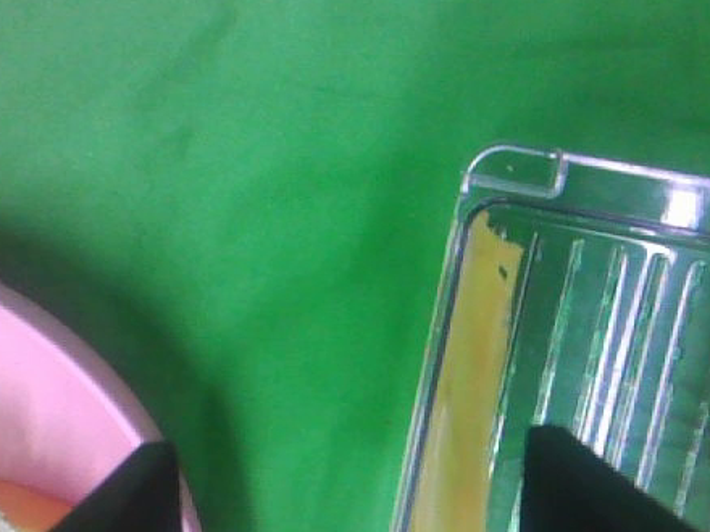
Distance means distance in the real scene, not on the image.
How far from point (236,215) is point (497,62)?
The distance is about 0.083 meters.
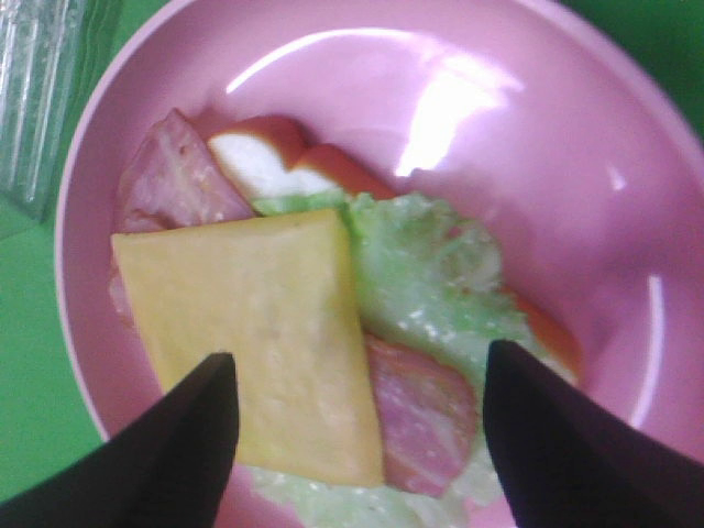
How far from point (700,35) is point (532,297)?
The distance is about 0.076 meters.
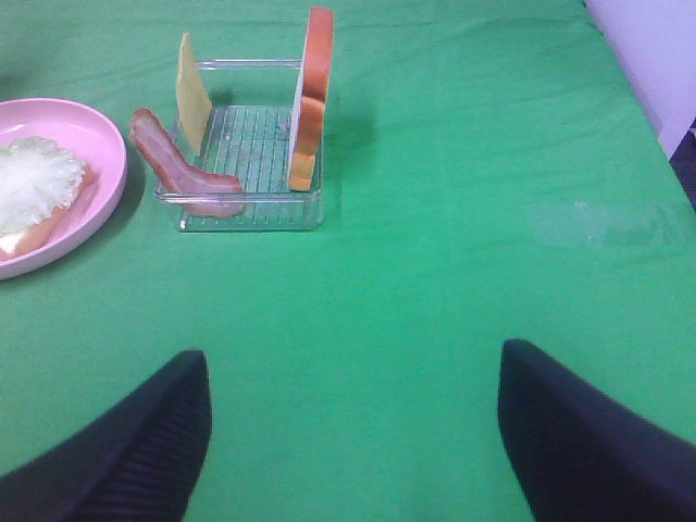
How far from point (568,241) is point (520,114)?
The distance is about 0.170 meters.
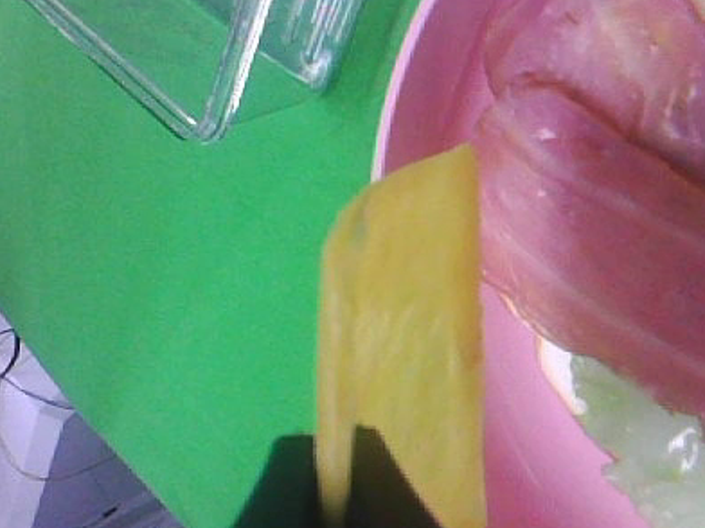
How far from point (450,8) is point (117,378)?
The distance is about 0.235 meters.
